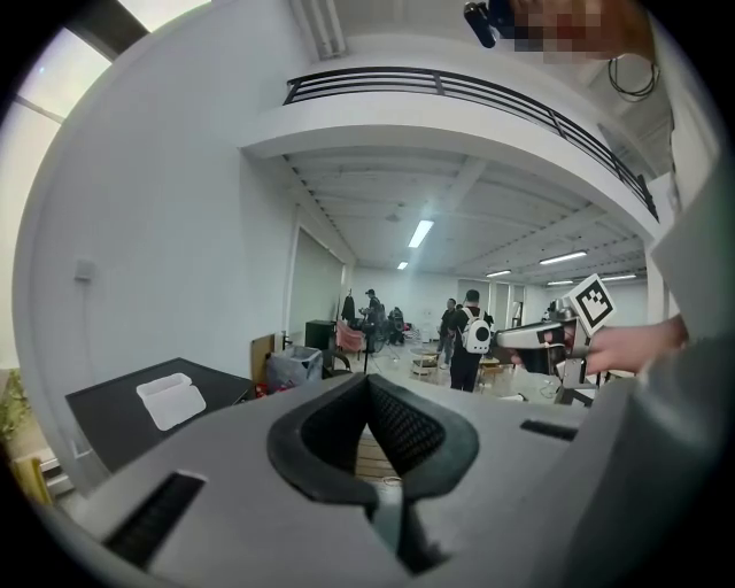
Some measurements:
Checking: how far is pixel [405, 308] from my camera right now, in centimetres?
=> 467
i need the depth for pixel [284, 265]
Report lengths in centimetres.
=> 210
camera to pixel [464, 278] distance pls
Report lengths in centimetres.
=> 452
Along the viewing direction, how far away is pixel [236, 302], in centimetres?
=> 132
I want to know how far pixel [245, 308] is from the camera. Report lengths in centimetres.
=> 144
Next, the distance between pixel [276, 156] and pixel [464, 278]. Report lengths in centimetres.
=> 499
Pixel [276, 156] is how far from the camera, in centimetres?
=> 141
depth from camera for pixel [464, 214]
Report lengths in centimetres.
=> 212
